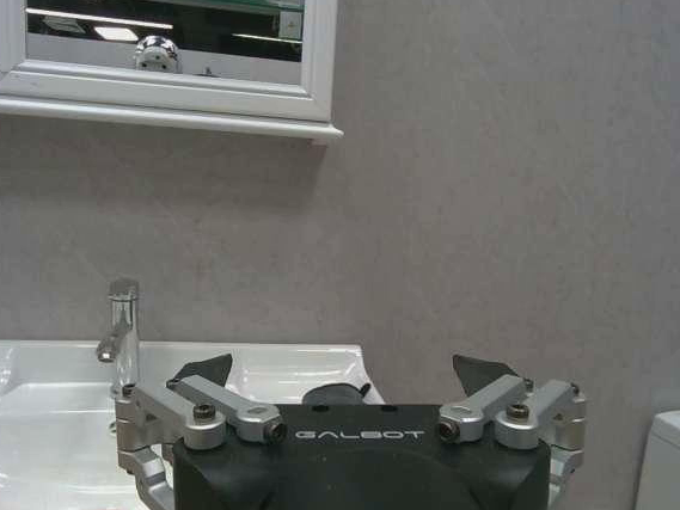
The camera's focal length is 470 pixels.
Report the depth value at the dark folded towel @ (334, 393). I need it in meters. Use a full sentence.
The dark folded towel @ (334, 393) lies at roughly 0.701 m from the camera.
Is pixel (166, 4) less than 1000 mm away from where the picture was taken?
yes
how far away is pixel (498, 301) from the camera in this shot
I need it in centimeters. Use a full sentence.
Looking through the camera, pixel (498, 301) is about 95.1 cm away.
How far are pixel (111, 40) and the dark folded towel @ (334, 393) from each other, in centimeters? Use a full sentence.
The estimated distance from the dark folded towel @ (334, 393) to pixel (111, 40) is 62.3 cm.
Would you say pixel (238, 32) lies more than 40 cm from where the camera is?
yes
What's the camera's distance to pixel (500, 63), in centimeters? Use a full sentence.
Relative to the camera, pixel (500, 63) sits at a depth of 87.8 cm.
